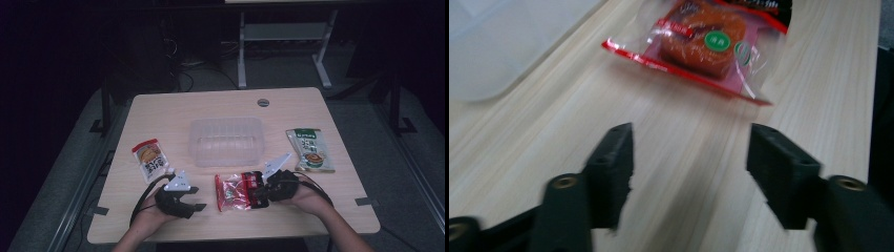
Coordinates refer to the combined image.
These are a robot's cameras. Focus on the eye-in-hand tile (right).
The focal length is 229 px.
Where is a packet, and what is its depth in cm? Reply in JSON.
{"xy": [706, 43], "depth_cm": 15.1}
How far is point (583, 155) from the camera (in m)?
0.133
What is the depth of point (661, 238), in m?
0.116
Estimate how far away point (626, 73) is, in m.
0.161
